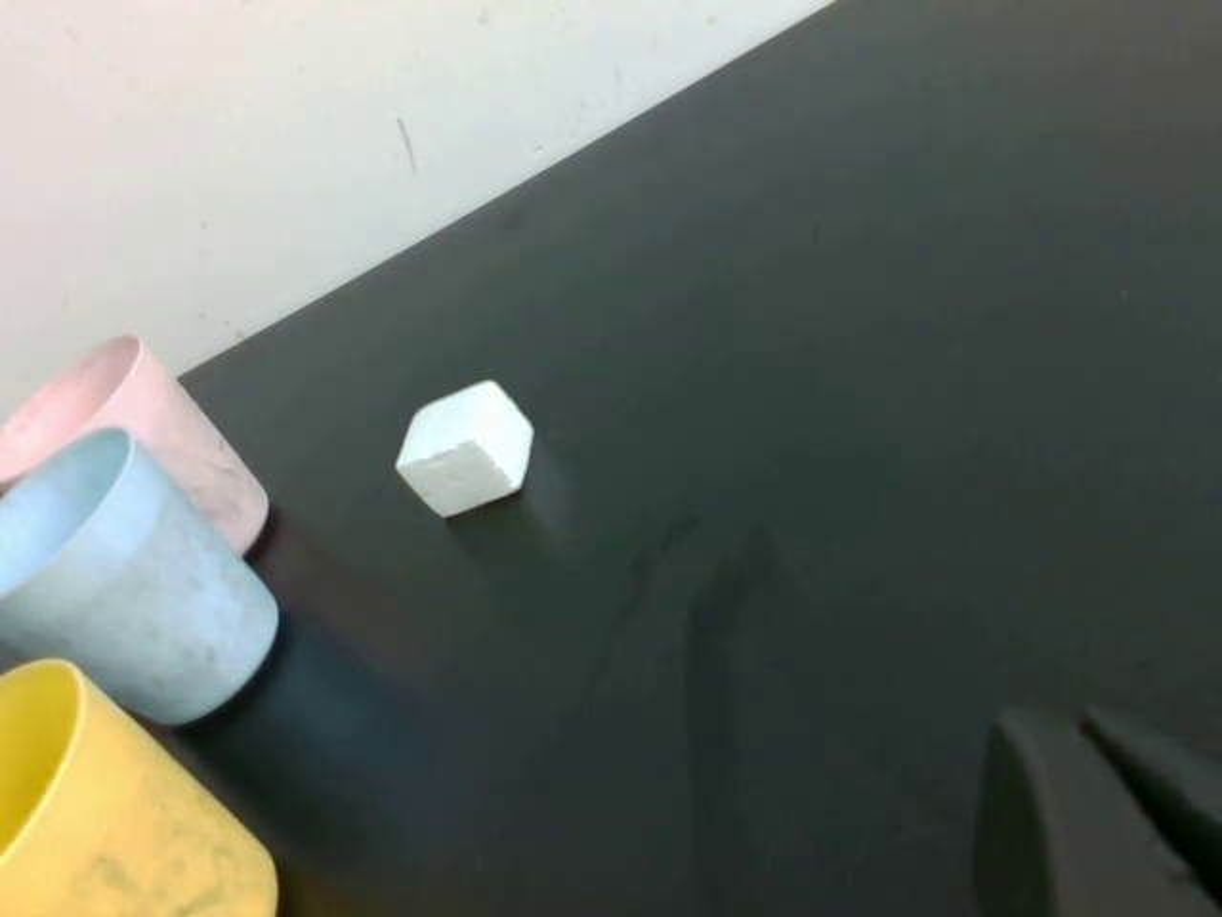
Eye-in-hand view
(1) If a laser dot intended for the light blue cup at x=121, y=581 fell on the small white cube at x=464, y=457, would the dot be off to the left or right of where it should be?
Solution: right
(2) In the camera image, which way should you not move to go from the light blue cup at x=121, y=581 toward the small white cube at x=464, y=457, right or left?
Solution: left
(3) Between saying the yellow cup at x=111, y=831 is on the photo's right and saying it is on the photo's left, which is accurate, the first or the second?
Solution: the second
